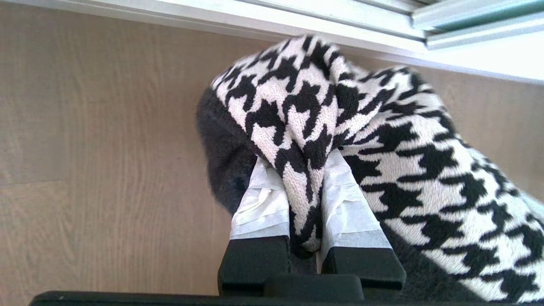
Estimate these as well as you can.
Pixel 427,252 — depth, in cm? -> Approx. 12.1 centimetres.
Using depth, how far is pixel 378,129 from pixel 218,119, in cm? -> Approx. 7.6 centimetres.
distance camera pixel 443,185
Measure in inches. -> Approx. 4.7 inches.
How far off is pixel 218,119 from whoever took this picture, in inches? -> Approx. 5.4 inches.
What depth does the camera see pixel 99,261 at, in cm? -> Approx. 41.7 centimetres.
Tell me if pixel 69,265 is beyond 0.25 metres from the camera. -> Yes.
